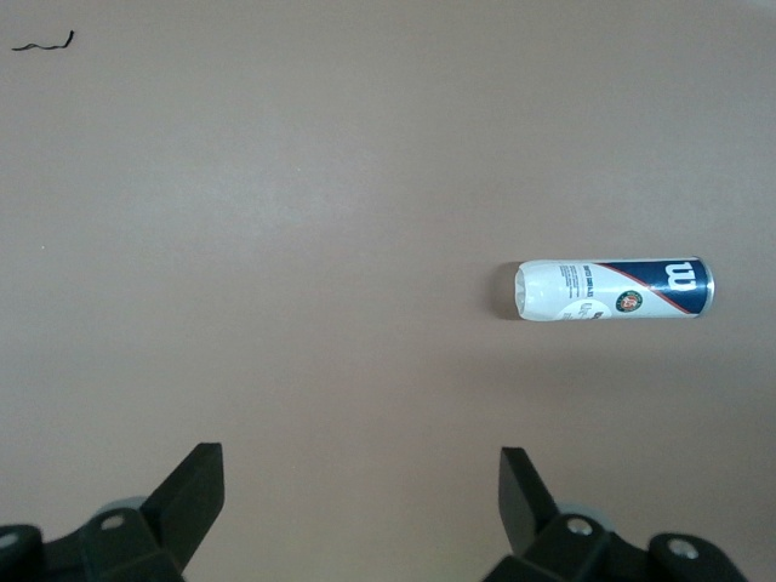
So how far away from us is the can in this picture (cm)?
Approx. 54 cm.

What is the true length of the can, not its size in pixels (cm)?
Approx. 22 cm.

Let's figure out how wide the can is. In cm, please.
Approx. 7 cm.

